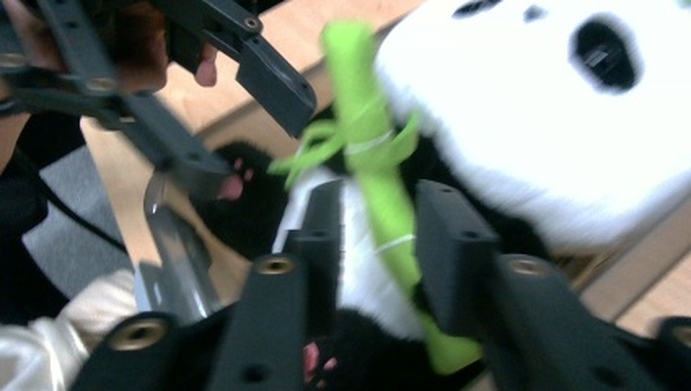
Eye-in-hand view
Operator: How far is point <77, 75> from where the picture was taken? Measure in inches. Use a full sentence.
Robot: The range from the camera to point <77, 75> is 4.4 in.
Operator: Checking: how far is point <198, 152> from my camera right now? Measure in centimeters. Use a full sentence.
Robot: Looking through the camera, point <198, 152> is about 11.6 cm away.
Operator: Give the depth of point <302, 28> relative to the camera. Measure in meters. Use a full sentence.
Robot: Seen from the camera, point <302, 28> lies at a depth of 0.485 m.
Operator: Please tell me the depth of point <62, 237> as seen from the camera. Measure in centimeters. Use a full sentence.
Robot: Point <62, 237> lies at roughly 123.1 cm from the camera.
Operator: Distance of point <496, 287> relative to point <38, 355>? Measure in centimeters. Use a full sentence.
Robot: The vector from point <38, 355> to point <496, 287> has a length of 35.4 cm.
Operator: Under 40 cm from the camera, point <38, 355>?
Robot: Yes.
